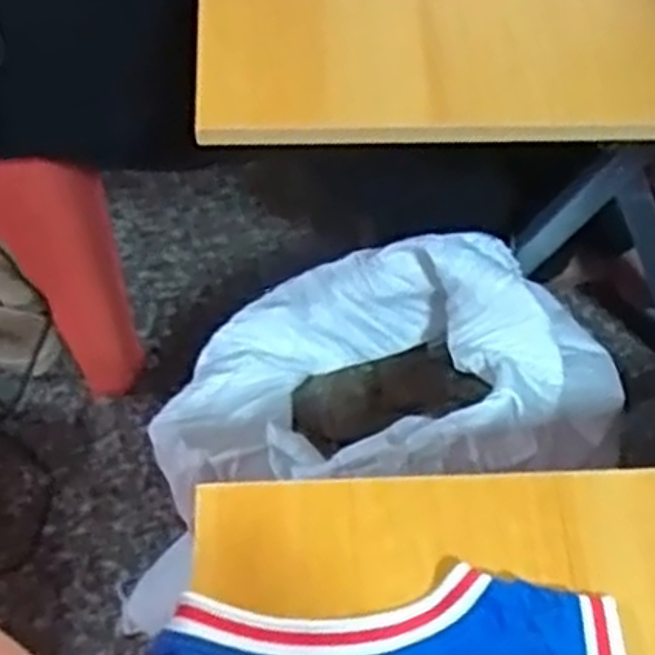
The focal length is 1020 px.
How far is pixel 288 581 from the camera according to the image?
43.3 cm

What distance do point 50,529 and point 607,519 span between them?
26.72 inches

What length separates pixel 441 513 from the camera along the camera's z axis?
43.8 centimetres

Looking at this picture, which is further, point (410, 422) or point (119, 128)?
point (119, 128)

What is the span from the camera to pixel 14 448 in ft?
3.400

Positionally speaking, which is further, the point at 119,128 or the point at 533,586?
the point at 119,128

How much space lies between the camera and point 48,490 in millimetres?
999

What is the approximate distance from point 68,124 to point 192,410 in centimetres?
22.0

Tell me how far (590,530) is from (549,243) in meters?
0.453

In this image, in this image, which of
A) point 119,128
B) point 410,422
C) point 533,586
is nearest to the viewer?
point 533,586

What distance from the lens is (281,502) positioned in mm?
444

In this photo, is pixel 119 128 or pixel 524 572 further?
pixel 119 128

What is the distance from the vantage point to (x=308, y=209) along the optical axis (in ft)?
3.793

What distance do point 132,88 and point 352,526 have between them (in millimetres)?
415

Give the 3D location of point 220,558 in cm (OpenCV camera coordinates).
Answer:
(-4.5, 9.8, 43.6)

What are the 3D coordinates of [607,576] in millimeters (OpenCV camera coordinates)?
(119, 105, 419)

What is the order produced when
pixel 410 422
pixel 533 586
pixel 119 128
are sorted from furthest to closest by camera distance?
pixel 119 128
pixel 410 422
pixel 533 586

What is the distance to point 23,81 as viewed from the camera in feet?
2.347

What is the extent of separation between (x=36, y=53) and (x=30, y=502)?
46.7 centimetres

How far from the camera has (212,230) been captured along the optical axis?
1176mm

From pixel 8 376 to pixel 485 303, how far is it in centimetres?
56.6

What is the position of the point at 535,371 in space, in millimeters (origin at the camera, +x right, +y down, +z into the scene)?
(146, 31, 701)

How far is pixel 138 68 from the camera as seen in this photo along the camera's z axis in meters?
0.726
